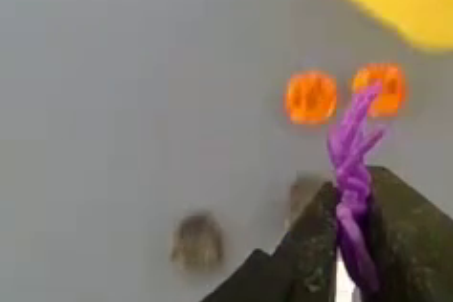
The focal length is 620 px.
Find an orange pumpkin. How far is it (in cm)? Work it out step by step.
Position in the image: (312, 86)
Opposite edges: (285, 97), (335, 97)
Span in the image = 335 - 285 = 50 px
True span ≈ 2.2 cm
Distance = focal length * true span / span in the image = 620 * 2.2 / 50 = 27.3 cm
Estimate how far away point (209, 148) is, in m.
0.27
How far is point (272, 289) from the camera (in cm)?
6.4
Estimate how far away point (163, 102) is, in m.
0.29
